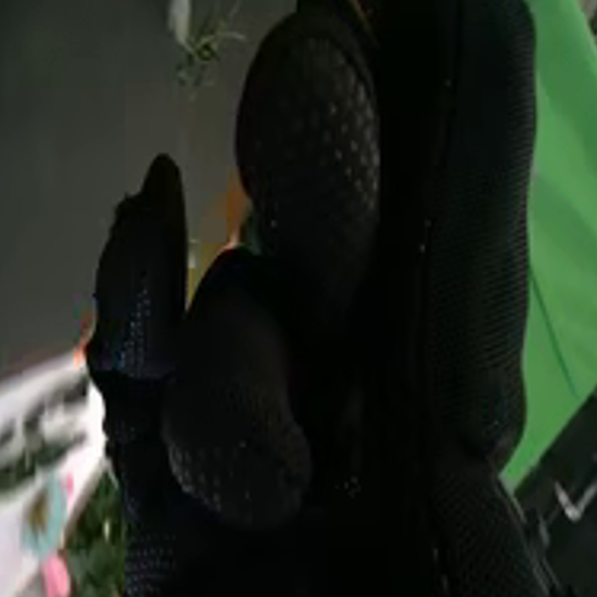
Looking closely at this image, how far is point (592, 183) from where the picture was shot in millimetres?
1159

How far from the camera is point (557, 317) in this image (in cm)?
123.4

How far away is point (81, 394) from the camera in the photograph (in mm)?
267

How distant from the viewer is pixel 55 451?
279 millimetres

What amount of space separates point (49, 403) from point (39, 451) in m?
0.040

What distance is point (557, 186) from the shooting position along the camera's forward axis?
1153 mm

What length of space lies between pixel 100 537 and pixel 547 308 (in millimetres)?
2340

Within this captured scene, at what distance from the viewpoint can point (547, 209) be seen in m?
1.165

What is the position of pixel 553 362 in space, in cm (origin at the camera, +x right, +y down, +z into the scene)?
(87.1, 12.3, 126.2)

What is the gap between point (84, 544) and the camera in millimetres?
2087

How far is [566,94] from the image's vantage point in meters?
1.102

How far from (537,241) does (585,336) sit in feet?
0.910

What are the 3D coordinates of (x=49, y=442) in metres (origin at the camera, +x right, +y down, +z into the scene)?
(-0.184, 0.059, 0.254)

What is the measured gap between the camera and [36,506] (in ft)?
0.966

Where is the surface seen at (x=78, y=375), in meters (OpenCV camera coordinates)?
(-0.156, 0.030, 0.245)
